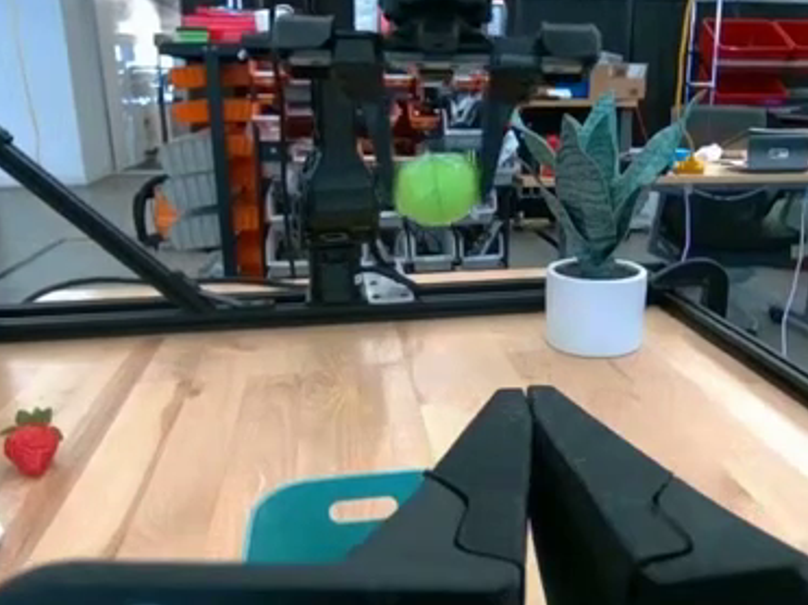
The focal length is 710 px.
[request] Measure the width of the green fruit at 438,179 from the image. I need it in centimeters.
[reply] approx. 4.8 centimeters
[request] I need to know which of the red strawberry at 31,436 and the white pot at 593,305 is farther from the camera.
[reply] the white pot
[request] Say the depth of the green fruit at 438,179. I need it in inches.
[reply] approx. 15.9 inches
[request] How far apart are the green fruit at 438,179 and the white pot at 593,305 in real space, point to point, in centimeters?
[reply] approx. 28.9 centimeters
